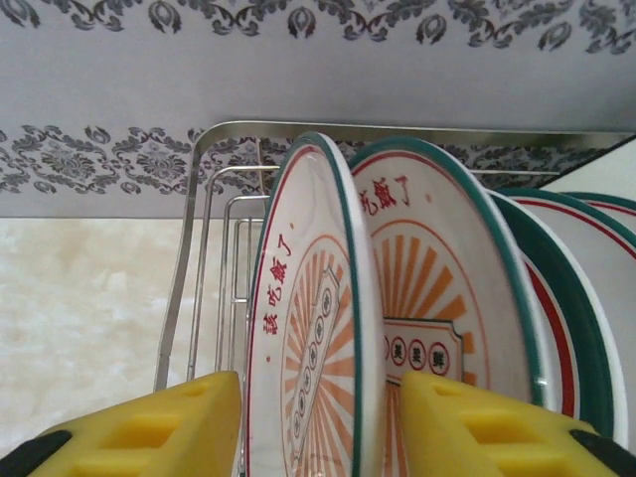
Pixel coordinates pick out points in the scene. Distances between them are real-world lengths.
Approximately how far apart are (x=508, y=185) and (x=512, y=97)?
0.092 m

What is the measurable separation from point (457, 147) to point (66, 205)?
0.942 feet

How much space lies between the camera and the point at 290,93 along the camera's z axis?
20.7cm

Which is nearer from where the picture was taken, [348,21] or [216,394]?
[216,394]

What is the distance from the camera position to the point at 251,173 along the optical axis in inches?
10.58

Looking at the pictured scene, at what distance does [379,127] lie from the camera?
23.1 centimetres

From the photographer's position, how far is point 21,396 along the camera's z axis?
25.8 centimetres

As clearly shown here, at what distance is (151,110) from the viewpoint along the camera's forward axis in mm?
214

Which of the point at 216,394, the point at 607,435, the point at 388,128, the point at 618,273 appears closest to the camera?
the point at 216,394

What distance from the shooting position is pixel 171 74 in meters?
0.192

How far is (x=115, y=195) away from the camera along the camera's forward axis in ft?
0.940

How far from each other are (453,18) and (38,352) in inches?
12.80

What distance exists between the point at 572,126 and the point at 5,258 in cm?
40.7

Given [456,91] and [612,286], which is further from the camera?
[456,91]

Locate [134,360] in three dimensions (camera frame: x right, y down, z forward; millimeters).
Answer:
(-129, 82, 272)

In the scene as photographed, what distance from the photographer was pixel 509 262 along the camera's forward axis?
0.097 meters

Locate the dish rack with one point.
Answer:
(200, 279)

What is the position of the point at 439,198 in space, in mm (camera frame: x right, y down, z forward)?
(42, -15, 136)
